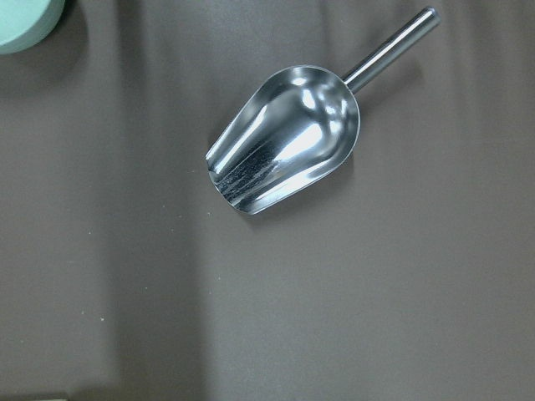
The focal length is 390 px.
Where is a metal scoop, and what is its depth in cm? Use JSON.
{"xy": [294, 131], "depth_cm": 34.2}
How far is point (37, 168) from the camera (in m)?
0.37
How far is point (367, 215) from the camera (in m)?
0.37
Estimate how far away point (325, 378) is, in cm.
36.7
